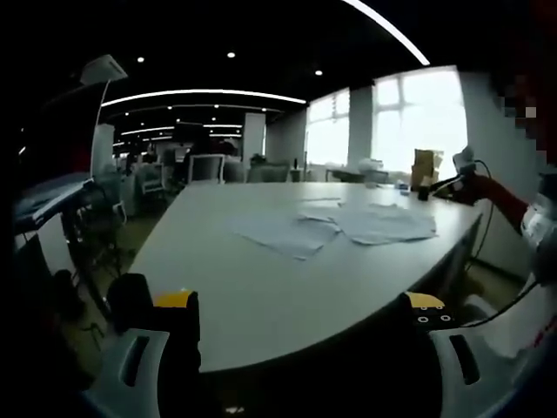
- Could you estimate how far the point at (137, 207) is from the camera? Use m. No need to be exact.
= 2.6
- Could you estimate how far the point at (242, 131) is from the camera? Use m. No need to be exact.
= 5.5
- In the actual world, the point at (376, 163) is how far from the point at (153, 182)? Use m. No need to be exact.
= 3.9
